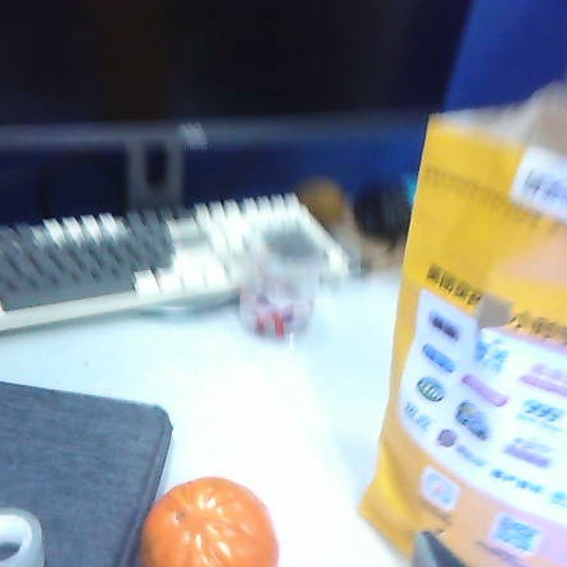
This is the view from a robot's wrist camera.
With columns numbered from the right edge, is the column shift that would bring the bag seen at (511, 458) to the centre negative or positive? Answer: Positive.
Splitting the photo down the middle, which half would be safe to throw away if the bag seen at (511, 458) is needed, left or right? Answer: Left.
